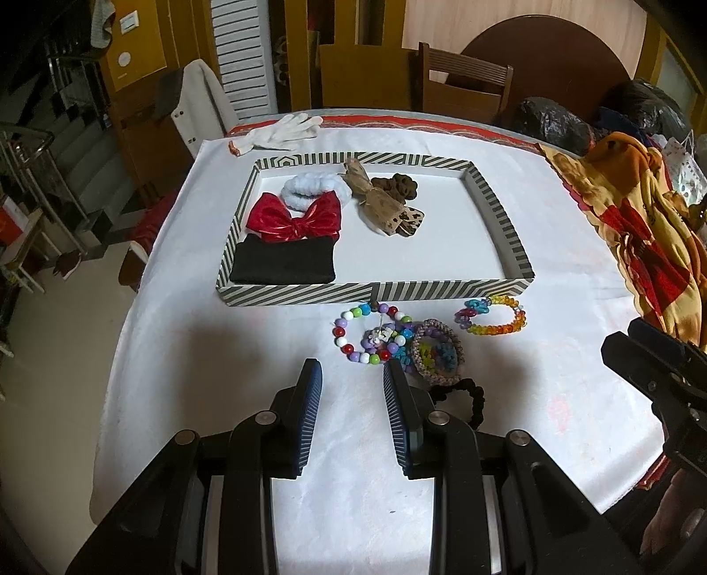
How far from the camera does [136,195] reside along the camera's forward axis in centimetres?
154.7

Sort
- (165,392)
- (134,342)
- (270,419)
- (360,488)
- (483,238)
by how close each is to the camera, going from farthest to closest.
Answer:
1. (483,238)
2. (134,342)
3. (165,392)
4. (360,488)
5. (270,419)

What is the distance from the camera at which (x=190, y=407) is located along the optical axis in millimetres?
205

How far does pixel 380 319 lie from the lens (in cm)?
25.9

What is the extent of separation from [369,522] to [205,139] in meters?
1.098

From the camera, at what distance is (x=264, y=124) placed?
1.579 feet

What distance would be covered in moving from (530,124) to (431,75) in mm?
381

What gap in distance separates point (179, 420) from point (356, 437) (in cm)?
16.6

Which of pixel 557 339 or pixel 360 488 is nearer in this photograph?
pixel 360 488

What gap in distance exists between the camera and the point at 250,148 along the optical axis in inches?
16.36

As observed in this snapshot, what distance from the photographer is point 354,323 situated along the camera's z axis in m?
0.255

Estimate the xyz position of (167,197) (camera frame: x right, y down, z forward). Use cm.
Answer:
(-75.3, -40.1, 85.2)

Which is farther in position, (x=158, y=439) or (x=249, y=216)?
(x=249, y=216)

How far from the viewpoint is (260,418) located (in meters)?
0.077

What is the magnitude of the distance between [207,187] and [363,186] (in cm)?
25.7

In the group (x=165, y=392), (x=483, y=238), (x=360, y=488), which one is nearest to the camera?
(x=360, y=488)

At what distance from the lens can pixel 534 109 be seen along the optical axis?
1.979 feet

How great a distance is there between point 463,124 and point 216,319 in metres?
0.667

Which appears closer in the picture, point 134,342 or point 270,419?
point 270,419

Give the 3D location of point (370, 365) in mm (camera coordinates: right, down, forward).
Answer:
(14, 60, 235)

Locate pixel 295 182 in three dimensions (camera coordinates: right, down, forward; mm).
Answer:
(-71, -138, 303)

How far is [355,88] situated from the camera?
2.573 ft

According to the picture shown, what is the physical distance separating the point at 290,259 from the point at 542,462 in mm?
243
